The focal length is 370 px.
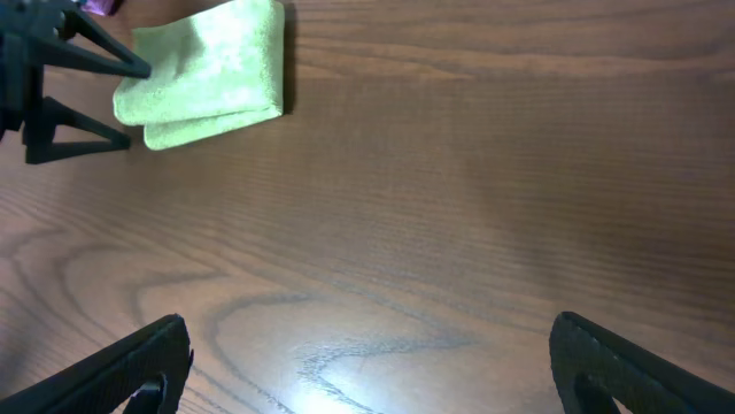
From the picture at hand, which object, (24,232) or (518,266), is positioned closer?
(518,266)

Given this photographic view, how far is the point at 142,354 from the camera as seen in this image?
0.250 feet

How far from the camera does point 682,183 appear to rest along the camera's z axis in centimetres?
20.7

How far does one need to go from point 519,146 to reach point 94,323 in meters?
0.39

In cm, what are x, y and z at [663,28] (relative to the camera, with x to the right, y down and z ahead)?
(18.9, -11.2, 23.3)

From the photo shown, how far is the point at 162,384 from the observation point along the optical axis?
84 millimetres

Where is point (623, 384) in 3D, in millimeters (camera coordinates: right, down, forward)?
(49, 34, 69)

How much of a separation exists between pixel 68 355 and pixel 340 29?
38.2cm

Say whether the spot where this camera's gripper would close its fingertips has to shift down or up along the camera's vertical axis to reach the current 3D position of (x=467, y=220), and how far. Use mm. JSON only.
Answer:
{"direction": "up", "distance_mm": 25}

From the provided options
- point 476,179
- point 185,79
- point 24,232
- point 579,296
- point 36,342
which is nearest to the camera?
point 579,296

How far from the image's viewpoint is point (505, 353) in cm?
21.4

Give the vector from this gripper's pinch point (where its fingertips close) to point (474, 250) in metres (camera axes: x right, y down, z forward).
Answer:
(0.071, -0.006, 0.142)

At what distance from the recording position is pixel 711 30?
22.3 cm

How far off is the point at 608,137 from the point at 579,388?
7.67 inches

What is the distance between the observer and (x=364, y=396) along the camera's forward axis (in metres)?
0.23

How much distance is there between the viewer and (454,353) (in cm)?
22.4

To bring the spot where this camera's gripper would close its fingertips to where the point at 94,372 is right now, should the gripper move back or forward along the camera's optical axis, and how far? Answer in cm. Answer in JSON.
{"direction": "back", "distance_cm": 3.0}

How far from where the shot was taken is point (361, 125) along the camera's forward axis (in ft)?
0.96

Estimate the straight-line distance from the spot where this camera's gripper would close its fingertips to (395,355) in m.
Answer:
0.15

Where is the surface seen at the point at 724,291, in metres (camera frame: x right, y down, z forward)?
(0.183, 0.044, 0.188)

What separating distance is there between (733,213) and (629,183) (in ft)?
0.16

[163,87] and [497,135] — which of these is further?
[163,87]

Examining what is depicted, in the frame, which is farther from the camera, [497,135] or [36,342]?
[36,342]

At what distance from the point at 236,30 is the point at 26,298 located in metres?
0.34

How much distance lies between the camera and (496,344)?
21.7 centimetres

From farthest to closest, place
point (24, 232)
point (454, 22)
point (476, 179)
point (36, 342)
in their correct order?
point (24, 232)
point (36, 342)
point (454, 22)
point (476, 179)
